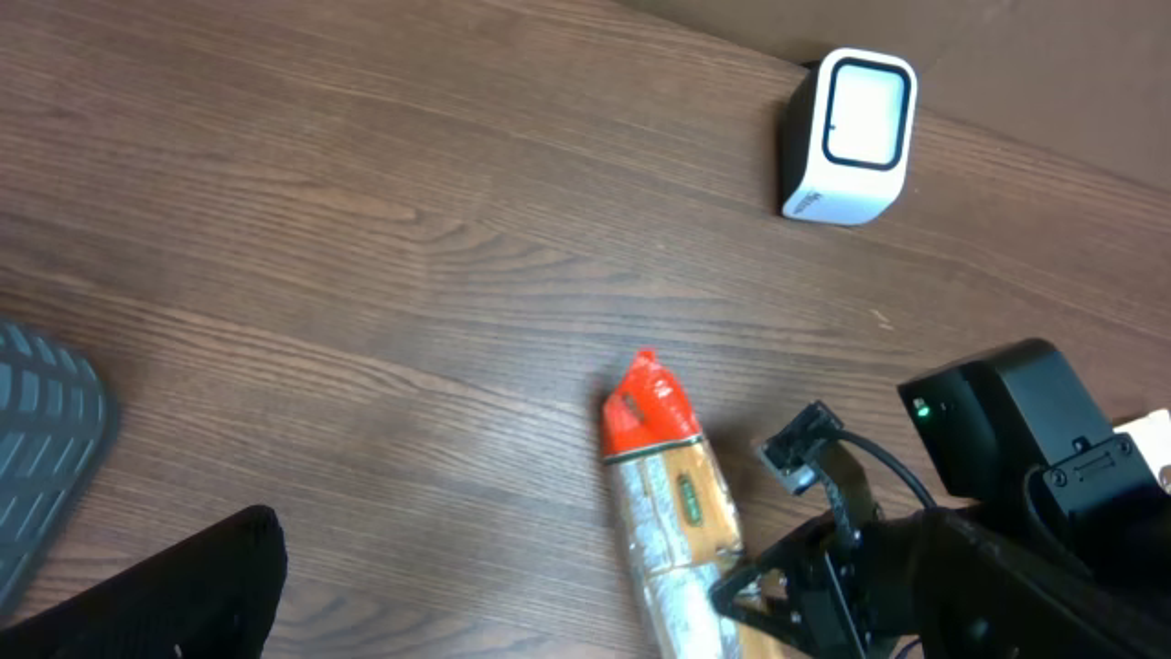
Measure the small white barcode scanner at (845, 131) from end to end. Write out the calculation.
True span ≈ 13.8 cm
Edges: (832, 222), (857, 50)
Span in the image = √((857 - 832)² + (222 - 50)²) = 174 px
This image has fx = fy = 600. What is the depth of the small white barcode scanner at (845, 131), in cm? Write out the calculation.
Distance from the camera = focal length × true span / span in the image = 600 × 13.8 / 174 = 47.6 cm
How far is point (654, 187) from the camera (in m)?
0.51
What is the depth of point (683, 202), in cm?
51.4
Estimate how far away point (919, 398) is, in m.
0.29
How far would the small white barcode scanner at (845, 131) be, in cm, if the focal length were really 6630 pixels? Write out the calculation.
Distance from the camera = focal length × true span / span in the image = 6630 × 13.8 / 174 = 525.8 cm
